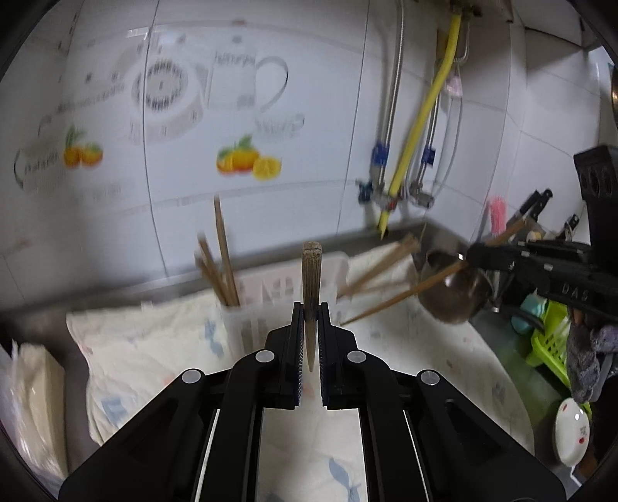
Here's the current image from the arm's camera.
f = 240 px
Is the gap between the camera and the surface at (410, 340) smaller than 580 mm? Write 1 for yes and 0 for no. 1
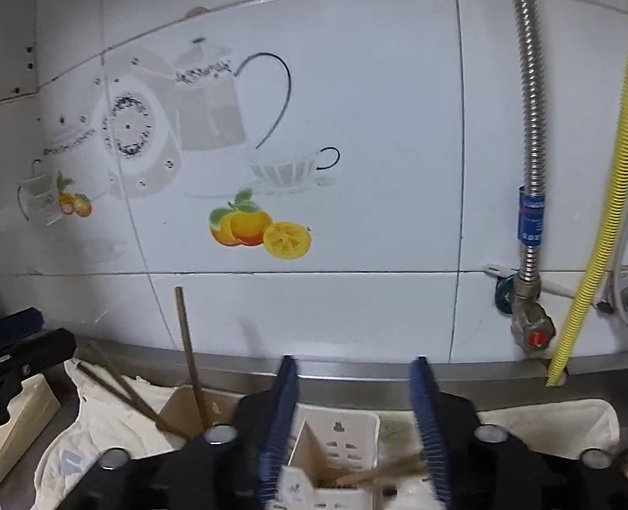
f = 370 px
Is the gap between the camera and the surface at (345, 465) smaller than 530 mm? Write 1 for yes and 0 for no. 1
